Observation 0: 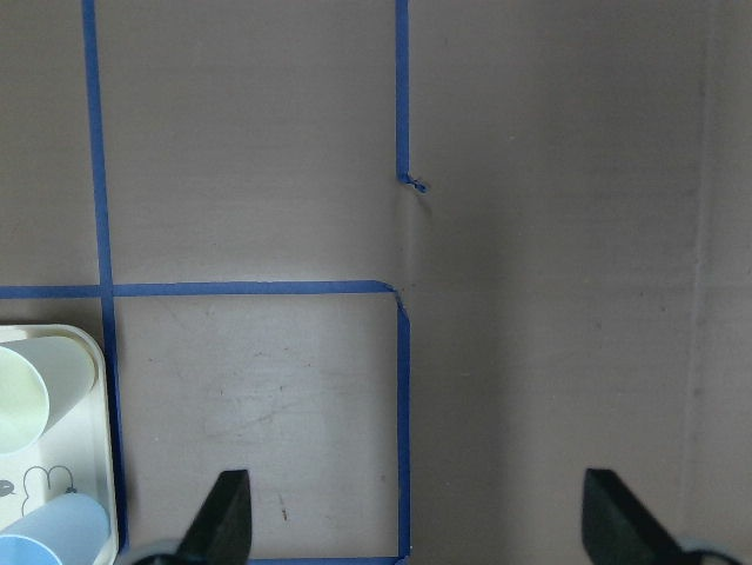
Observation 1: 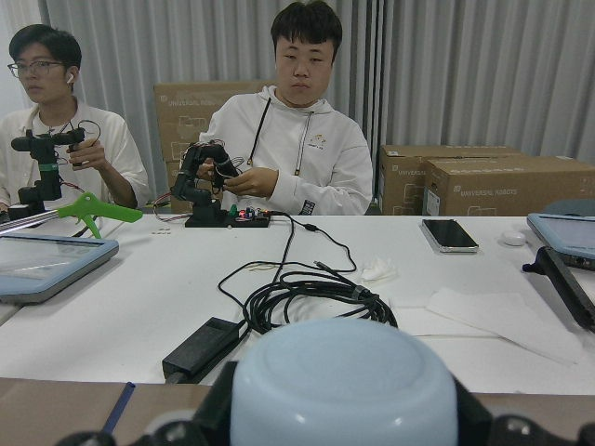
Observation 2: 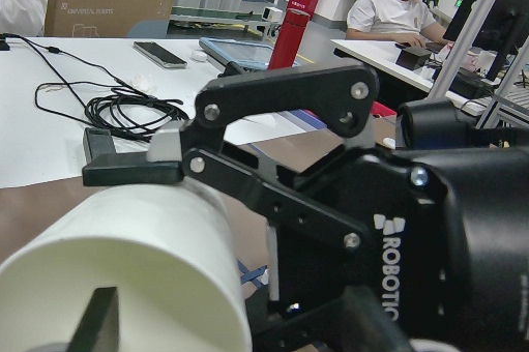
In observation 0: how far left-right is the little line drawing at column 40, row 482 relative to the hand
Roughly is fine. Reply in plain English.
It's 30 centimetres left.
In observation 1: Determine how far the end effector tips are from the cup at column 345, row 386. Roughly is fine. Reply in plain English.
Roughly 5 centimetres.
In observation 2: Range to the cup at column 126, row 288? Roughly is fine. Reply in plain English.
The cup at column 126, row 288 sits about 14 centimetres away.
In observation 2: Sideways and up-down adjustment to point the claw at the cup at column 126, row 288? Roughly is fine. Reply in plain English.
3 centimetres left and 1 centimetre up should do it.
